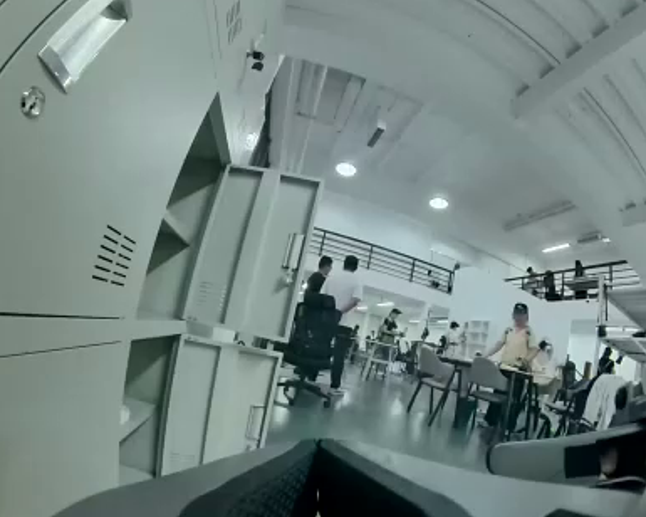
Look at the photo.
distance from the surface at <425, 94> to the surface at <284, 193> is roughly 4.81m
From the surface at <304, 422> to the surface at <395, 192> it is 5.65m.
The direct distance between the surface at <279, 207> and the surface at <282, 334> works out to 0.32m.
